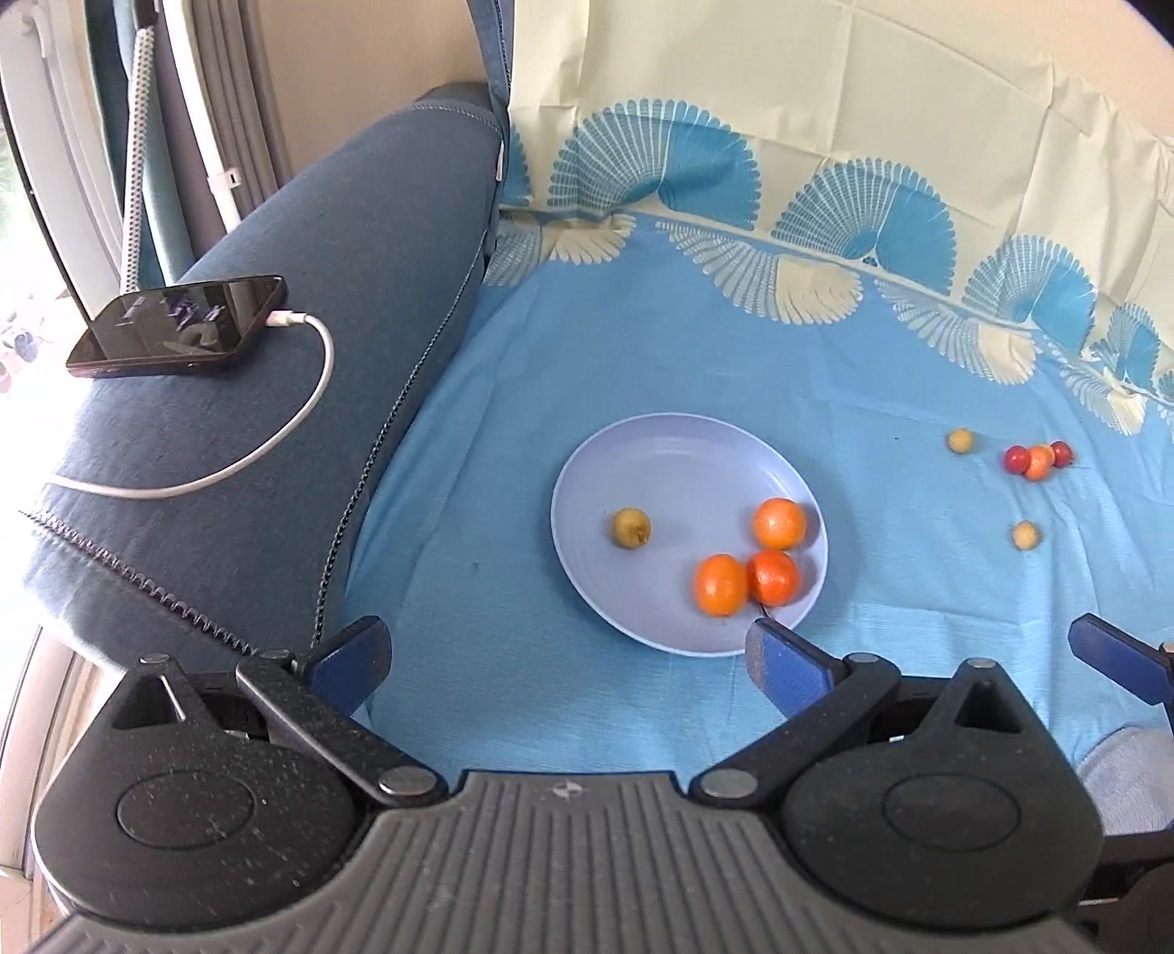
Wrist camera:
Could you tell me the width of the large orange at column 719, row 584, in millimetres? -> Around 34 millimetres, I'd say.
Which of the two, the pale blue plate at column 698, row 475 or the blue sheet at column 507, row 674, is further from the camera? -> I'd go with the pale blue plate.
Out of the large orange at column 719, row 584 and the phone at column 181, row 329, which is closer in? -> The phone is closest.
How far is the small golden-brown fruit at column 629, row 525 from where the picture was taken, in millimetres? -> The small golden-brown fruit at column 629, row 525 sits about 351 millimetres away.
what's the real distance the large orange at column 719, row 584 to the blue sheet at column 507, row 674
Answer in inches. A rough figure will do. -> I get 5 inches.
